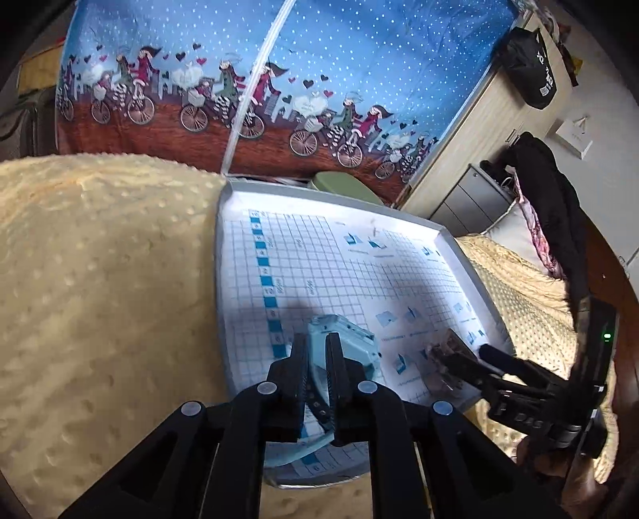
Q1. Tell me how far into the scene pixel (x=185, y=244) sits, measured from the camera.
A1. 18.4 cm from the camera.

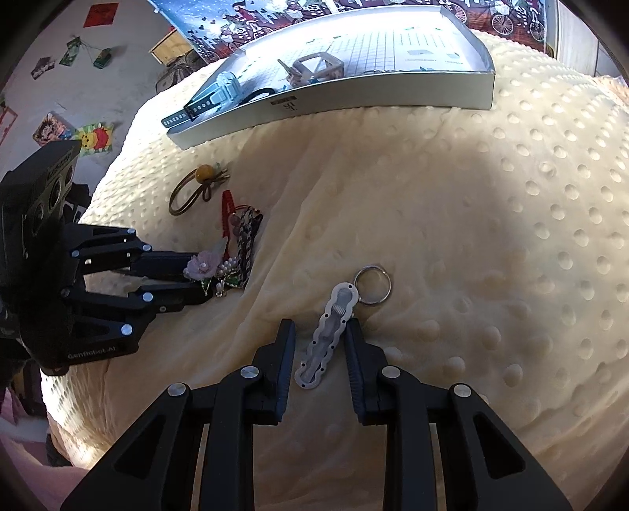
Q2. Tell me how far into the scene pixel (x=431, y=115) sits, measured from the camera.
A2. 13.8 cm from the camera.

